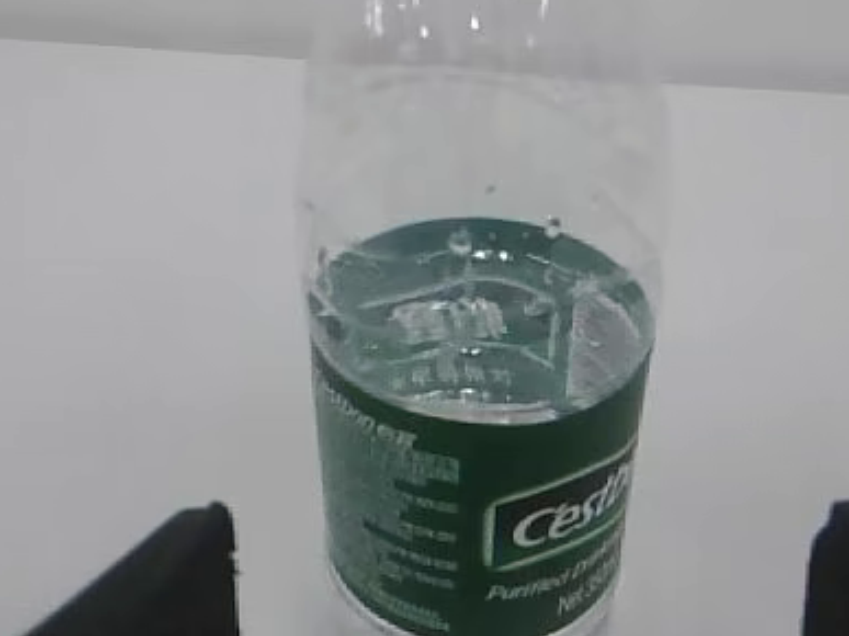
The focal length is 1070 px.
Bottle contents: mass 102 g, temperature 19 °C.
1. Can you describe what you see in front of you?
I see a transparent bottle with a green label and white lettering on a plain white surface, with the dark tips of my gripper at the lower edges of the view.
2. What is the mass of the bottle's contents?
102 g
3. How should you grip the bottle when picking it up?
Close the fingers gently around its sides and keep it upright, since thin plastic can buckle if squeezed too hard.
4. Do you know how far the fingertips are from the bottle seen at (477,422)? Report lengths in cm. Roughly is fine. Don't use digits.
Four centimetres
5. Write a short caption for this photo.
A clear plastic bottle with a green label stands on a white surface between two dark gripper fingers.
